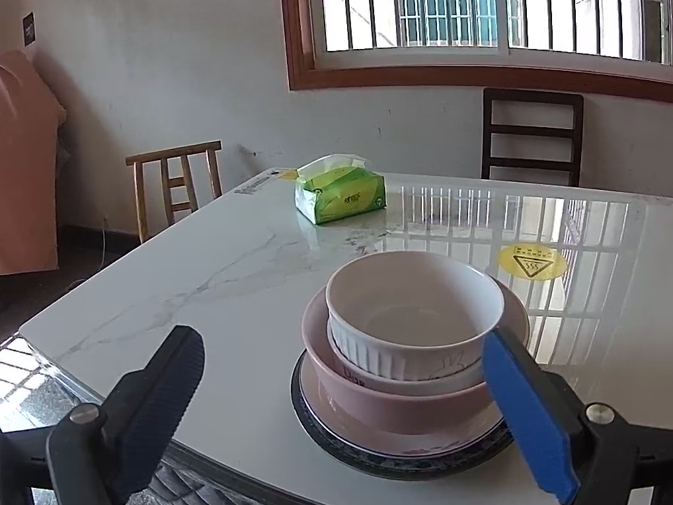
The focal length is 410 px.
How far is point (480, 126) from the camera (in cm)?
124.9
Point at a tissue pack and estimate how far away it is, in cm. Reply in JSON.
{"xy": [340, 196], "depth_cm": 64.0}
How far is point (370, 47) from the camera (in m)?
1.470
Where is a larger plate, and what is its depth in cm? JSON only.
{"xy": [402, 468], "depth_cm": 21.2}
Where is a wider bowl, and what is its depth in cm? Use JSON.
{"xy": [389, 397], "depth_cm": 19.9}
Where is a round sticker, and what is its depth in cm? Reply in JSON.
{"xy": [532, 263], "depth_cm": 48.3}
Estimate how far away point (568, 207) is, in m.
0.636
